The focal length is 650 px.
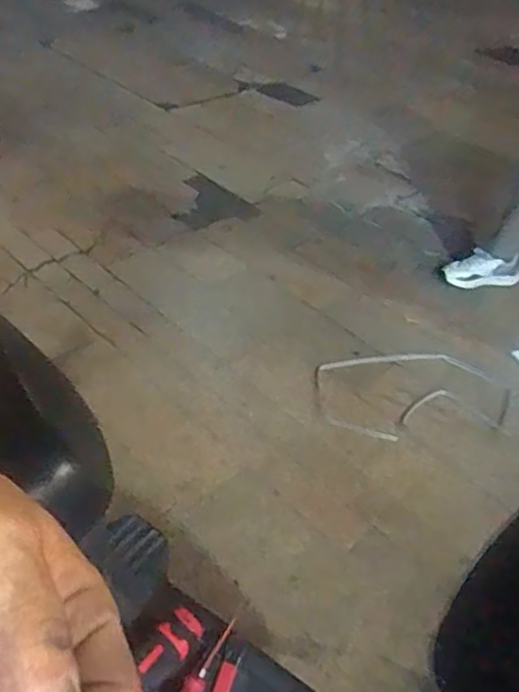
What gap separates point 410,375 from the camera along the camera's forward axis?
1.794 meters

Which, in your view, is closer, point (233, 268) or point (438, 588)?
point (438, 588)

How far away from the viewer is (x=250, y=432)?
5.139ft

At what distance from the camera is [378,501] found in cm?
147.1

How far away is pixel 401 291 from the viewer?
2103 mm

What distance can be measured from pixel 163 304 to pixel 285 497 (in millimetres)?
711

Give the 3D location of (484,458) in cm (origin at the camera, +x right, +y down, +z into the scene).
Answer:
(54.7, 27.4, 161.3)

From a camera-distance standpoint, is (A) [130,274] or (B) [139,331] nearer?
(B) [139,331]

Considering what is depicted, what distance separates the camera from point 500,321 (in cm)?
213.2

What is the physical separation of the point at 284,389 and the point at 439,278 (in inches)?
31.90

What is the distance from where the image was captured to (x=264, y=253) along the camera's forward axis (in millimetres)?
2149

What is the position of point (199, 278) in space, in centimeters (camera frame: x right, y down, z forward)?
(-18.4, -20.9, 199.4)

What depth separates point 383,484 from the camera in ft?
4.942

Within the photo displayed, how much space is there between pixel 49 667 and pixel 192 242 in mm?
2013

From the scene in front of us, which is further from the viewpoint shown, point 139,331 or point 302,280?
point 302,280

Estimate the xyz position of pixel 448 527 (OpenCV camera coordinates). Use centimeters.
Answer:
(40.8, 39.2, 143.1)

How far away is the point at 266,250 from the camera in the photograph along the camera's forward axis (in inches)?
85.14

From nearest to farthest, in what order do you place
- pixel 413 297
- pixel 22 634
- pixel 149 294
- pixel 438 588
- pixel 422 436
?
pixel 22 634 → pixel 438 588 → pixel 422 436 → pixel 149 294 → pixel 413 297

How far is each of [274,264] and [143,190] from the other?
54.1 cm

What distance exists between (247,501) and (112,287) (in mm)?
810

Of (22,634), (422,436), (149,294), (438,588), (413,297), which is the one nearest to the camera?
(22,634)

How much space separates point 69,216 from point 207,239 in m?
0.447
